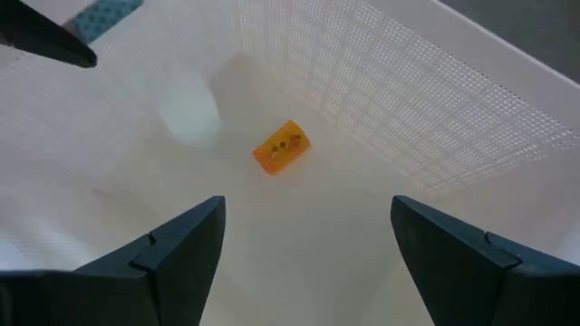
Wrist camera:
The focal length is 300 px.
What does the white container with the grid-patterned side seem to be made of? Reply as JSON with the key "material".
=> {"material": "plastic"}
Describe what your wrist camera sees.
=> I'm looking down into a white bin or basket whose side has a grid pattern of small holes. A small orange object with dark markings lies on the bottom, and a pale, blurry patch shows near it. My two dark gripper fingers are at the lower left and right, and a dark pointed object pokes in at the upper left.
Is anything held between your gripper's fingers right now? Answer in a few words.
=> No, nothing is held.
Sideways move to line up with the small orange vial at [281, 147], please. Report lengths in mm. Return JSON. Use signs: + is right.
=> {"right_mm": -21}
